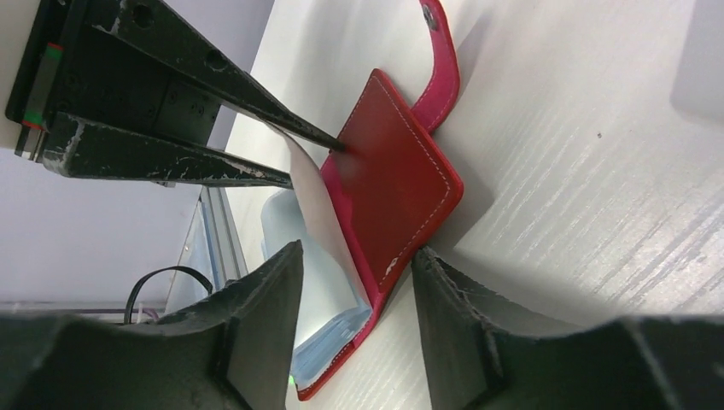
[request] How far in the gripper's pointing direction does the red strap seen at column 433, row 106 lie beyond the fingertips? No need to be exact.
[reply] 5 centimetres
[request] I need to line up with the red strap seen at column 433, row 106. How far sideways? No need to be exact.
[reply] right: 3 centimetres
